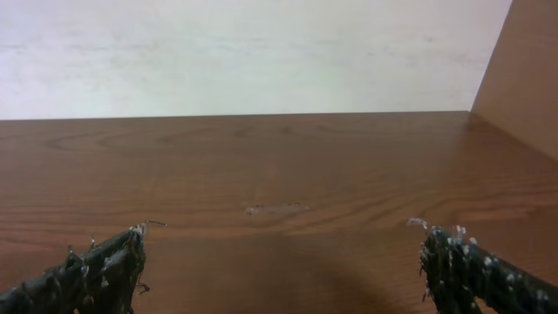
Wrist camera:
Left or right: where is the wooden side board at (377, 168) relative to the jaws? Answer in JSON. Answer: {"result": "right"}
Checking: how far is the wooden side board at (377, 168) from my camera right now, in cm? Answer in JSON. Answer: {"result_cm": 45.8}
